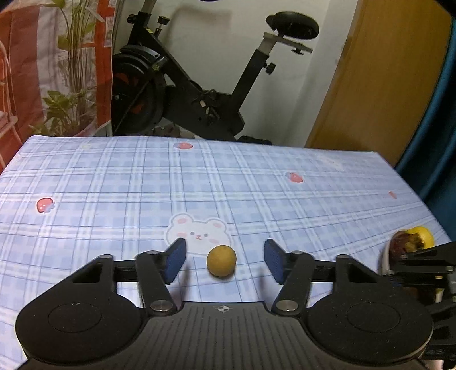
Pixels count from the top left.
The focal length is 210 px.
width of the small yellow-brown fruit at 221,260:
2.6 cm
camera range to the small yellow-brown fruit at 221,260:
17.0 cm
